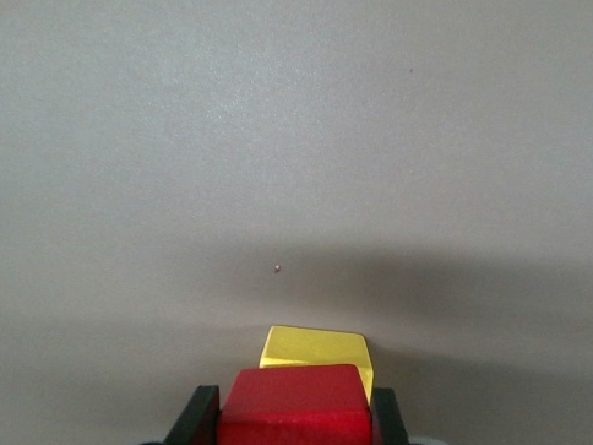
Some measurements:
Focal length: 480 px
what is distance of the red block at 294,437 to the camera 14.4 centimeters.
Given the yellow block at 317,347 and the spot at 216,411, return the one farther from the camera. The yellow block at 317,347.
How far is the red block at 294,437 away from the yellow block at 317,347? 8.1 centimeters.
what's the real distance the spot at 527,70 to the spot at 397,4 7.4 centimeters.
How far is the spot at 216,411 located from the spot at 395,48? 18.5 centimeters.
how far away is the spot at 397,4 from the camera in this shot 23.4 centimeters.
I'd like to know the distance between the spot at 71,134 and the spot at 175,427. 17.1 centimeters.
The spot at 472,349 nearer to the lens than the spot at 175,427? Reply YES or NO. NO.
